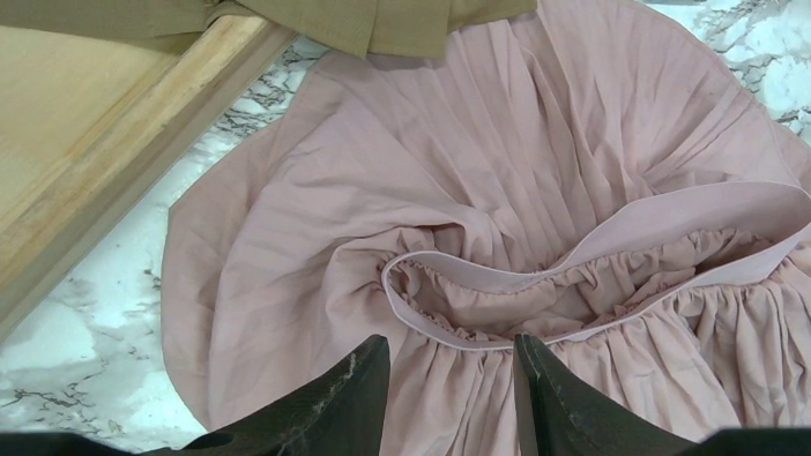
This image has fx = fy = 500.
Which half of a non-mirrored copy of this photo contains the pink skirt, left or right?
Answer:
right
Where should a text box go to avoid covering the pink skirt, left or right?
Answer:
left
